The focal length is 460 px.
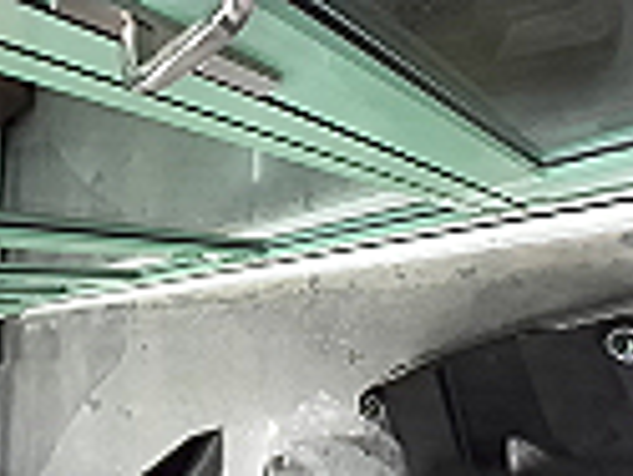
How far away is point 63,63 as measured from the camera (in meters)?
0.380

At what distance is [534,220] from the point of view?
3.840 ft

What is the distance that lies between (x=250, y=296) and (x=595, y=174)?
1245 millimetres

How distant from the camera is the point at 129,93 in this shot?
0.427 meters

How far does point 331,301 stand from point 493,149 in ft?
2.937

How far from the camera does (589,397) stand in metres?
0.851

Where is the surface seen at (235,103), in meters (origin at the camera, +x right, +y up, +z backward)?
(-0.082, 0.137, -0.466)

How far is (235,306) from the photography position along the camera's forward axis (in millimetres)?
1845

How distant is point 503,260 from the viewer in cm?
120.8

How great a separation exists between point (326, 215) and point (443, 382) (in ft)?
2.157

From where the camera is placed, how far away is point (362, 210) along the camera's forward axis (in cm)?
142.9

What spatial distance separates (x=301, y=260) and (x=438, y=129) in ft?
3.575

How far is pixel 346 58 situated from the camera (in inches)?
16.58

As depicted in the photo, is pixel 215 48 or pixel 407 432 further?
pixel 407 432

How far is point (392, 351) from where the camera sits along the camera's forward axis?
1383mm

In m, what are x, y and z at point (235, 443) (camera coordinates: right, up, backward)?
(-0.307, -0.780, -1.734)

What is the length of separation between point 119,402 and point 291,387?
3.936 feet

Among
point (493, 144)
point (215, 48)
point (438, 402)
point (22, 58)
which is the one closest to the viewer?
point (215, 48)

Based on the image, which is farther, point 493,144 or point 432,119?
point 493,144

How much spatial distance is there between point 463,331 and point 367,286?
0.335 metres

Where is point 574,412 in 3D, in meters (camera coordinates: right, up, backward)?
(0.483, -0.328, -0.867)

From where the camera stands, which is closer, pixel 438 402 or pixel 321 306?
pixel 438 402

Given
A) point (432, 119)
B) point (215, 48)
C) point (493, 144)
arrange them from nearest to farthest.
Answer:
point (215, 48) < point (432, 119) < point (493, 144)
